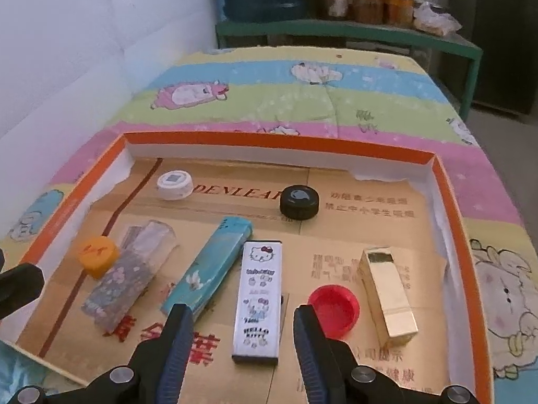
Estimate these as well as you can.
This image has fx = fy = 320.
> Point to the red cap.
[333, 308]
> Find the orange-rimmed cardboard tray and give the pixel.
[283, 149]
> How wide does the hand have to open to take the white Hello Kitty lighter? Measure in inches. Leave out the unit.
1.0
